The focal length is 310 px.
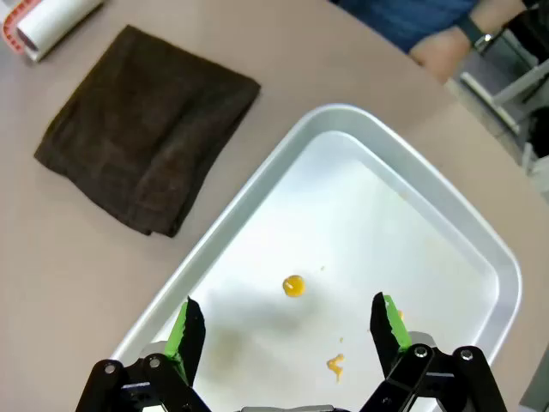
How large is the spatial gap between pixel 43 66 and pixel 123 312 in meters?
0.275

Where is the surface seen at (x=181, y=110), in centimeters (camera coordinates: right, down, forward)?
(-7.9, -8.6, 24.9)

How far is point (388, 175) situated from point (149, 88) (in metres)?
0.230

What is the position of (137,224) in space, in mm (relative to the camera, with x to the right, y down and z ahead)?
(-108, 10, 230)

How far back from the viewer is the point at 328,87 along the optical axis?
11.16 inches

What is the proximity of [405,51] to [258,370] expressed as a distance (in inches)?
19.23

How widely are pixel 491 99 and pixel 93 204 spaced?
163.6 centimetres

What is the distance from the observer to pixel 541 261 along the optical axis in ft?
0.954

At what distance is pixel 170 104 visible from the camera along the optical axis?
0.249m

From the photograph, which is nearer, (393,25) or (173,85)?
(173,85)

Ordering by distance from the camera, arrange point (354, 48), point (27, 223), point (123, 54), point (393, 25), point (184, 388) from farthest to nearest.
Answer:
1. point (393, 25)
2. point (354, 48)
3. point (123, 54)
4. point (27, 223)
5. point (184, 388)

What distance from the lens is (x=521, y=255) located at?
0.286 meters

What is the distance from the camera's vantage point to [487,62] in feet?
4.308

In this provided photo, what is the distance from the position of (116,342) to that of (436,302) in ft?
0.938

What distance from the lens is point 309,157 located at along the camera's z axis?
10.45 inches

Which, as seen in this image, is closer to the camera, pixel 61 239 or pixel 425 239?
pixel 61 239

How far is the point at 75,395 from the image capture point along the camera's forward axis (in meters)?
0.204

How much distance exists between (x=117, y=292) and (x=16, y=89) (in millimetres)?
254

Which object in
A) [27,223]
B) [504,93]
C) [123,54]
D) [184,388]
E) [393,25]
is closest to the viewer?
[184,388]

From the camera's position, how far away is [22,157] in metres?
0.231

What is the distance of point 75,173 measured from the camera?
8.87 inches

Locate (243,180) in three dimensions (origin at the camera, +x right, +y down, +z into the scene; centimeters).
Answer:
(-2.6, -2.6, 25.7)

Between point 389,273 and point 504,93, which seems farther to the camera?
point 504,93
